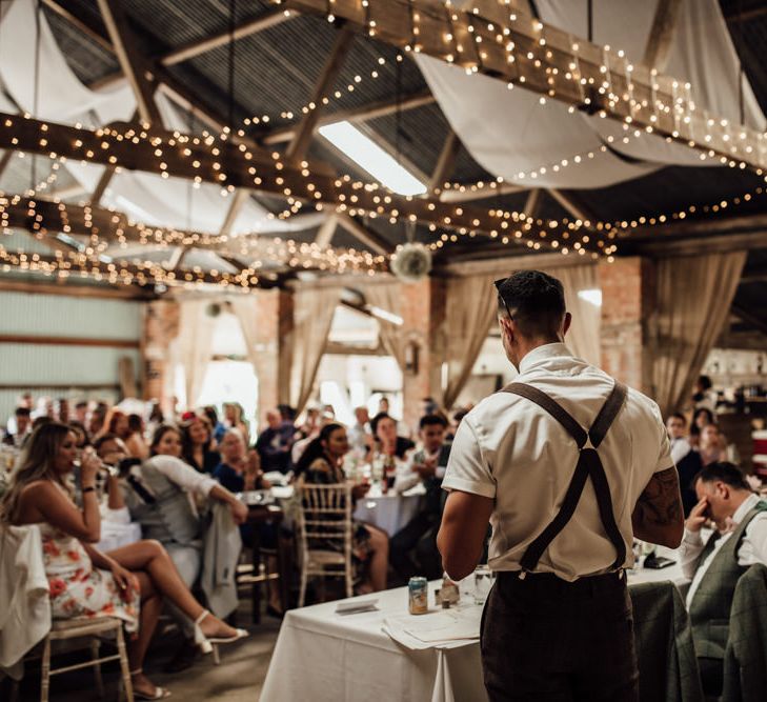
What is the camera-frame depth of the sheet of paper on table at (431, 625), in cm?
264.8
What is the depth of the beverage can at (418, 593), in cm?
289.3
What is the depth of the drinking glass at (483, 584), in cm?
305.7
